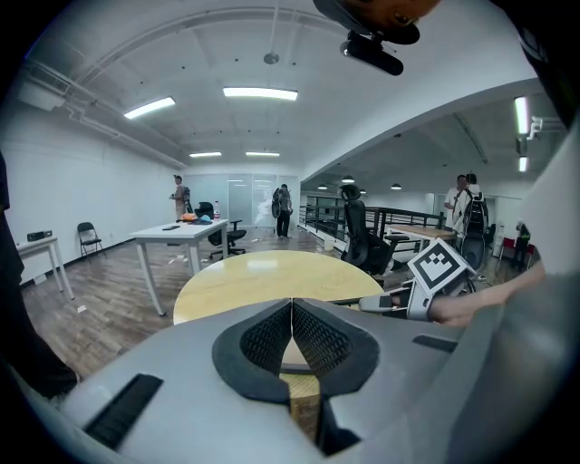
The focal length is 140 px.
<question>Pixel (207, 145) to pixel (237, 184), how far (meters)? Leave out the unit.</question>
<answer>2.18</answer>
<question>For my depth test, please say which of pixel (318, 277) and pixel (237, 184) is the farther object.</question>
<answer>pixel (237, 184)</answer>
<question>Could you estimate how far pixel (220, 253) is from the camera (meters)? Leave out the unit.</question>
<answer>2.38</answer>
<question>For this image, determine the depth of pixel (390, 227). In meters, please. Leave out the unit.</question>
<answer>1.87</answer>
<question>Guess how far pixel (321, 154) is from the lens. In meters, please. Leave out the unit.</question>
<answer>3.84</answer>
